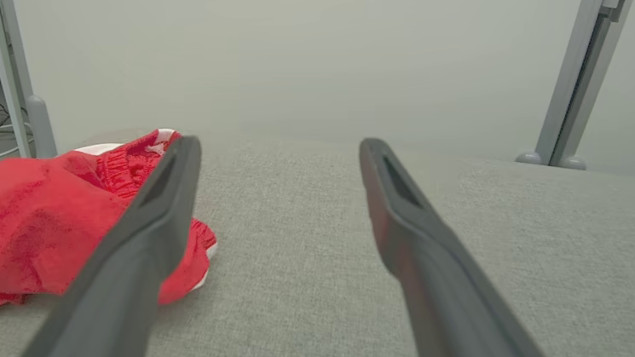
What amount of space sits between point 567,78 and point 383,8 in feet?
1.033

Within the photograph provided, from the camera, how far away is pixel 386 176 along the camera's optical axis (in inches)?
3.60

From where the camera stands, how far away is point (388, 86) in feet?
2.349

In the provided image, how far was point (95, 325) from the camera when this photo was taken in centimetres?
6.3

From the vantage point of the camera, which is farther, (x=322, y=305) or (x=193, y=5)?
(x=193, y=5)

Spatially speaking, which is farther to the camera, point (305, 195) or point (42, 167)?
point (305, 195)

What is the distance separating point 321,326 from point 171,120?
2.169 ft

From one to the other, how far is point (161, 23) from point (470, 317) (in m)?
0.774

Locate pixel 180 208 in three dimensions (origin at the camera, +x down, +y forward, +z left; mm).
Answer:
(6, 84, 27)

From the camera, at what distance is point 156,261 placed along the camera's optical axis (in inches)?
3.08

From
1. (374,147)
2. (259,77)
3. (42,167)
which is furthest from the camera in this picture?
(259,77)

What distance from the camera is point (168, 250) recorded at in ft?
0.267

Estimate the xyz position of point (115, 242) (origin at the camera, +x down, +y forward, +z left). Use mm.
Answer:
(11, 73, 35)

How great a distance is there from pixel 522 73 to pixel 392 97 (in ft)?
0.682

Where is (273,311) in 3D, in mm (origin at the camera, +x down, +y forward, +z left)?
(80, 266, 27)

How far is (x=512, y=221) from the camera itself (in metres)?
0.351

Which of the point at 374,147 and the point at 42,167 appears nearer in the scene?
the point at 374,147

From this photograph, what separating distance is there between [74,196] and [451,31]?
0.599 m

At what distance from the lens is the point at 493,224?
0.348m

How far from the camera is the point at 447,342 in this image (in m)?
0.065

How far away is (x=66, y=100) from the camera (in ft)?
2.744

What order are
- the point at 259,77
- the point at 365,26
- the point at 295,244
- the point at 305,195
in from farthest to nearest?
the point at 259,77
the point at 365,26
the point at 305,195
the point at 295,244

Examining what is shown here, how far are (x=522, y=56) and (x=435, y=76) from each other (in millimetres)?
134
